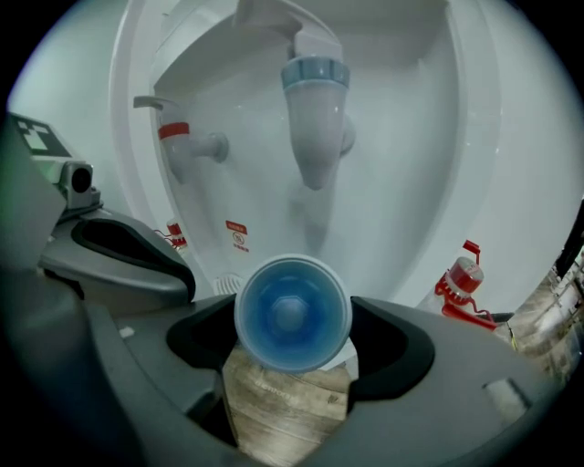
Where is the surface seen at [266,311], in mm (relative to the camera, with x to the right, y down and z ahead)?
(-20, 60, 94)

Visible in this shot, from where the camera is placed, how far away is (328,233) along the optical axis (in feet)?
0.369

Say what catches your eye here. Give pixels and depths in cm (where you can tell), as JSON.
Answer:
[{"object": "white water dispenser", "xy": [411, 181]}, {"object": "red tap", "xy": [187, 142], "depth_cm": 7.9}, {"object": "cup", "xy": [293, 314], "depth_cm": 9.5}]

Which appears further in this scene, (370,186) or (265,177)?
(265,177)

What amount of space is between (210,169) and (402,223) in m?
0.183

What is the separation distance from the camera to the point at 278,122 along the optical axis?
0.275 ft

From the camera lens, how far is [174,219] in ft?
0.967

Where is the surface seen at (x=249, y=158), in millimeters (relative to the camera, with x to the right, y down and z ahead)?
(-38, -63, 107)

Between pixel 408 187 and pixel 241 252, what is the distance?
189 mm

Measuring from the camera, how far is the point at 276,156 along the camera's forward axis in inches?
3.86

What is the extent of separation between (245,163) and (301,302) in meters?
0.124

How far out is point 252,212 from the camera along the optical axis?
136 millimetres

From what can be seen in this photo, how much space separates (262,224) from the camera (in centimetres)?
13.9

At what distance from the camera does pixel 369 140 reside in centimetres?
6.9

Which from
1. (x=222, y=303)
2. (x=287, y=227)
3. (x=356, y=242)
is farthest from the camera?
(x=287, y=227)

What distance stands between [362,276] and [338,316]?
0.058 m

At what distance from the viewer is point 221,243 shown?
193 mm

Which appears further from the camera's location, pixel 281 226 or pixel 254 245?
pixel 254 245
